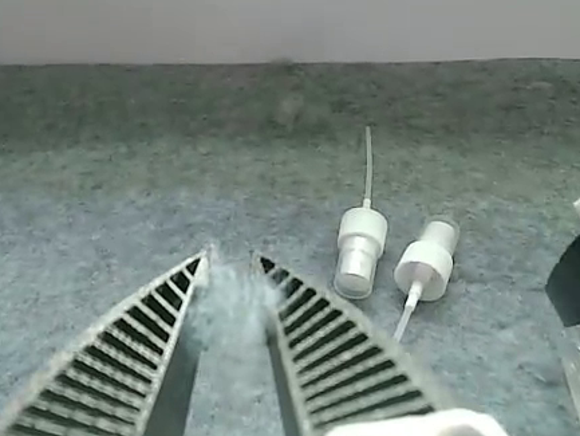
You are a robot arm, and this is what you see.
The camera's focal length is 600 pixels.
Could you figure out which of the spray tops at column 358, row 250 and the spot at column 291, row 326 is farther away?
spray tops at column 358, row 250
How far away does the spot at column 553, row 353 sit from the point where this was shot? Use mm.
265
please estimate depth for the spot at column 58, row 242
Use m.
0.315
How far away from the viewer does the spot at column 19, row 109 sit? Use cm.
41.7
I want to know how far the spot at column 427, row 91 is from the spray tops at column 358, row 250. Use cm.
18.5
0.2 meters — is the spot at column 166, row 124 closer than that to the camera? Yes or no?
No
